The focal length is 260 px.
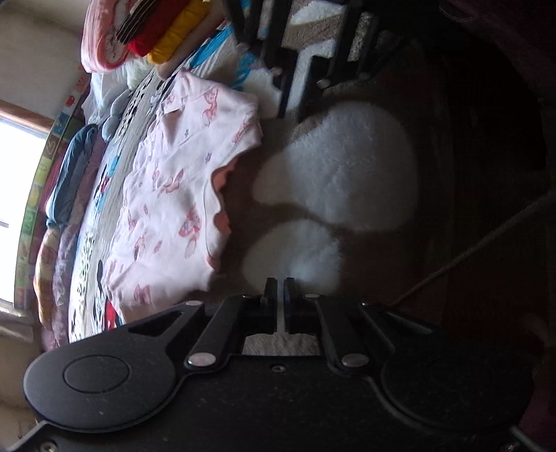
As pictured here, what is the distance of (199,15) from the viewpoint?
0.400m

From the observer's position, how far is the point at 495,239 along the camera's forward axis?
0.280 feet

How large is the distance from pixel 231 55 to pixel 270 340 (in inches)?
12.89

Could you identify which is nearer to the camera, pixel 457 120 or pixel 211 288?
pixel 457 120

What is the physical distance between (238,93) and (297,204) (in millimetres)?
139

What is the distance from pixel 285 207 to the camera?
16.2 centimetres

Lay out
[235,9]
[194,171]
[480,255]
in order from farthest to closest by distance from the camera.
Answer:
[194,171] > [235,9] > [480,255]

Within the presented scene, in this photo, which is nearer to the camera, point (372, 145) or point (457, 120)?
point (457, 120)

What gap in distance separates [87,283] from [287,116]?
67.2 centimetres

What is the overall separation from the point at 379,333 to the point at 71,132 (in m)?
1.952

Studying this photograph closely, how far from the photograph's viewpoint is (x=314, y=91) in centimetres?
15.8

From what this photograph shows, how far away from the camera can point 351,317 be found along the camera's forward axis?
0.089 meters

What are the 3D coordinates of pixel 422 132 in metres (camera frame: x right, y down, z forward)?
(0.078, -0.049, 0.118)

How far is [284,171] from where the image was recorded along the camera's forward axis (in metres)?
0.170

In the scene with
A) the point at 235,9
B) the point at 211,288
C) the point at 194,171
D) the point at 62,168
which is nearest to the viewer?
the point at 235,9

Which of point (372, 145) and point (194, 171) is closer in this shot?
point (372, 145)

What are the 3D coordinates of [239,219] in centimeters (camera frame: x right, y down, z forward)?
(-2.8, -0.3, 18.2)

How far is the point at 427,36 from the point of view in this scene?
0.323ft

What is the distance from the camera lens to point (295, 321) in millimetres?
97

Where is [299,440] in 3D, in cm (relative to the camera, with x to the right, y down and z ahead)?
(0.4, 4.1, 3.6)

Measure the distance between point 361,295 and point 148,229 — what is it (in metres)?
0.230

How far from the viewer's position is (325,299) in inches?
3.88

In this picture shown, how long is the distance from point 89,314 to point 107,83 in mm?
1170
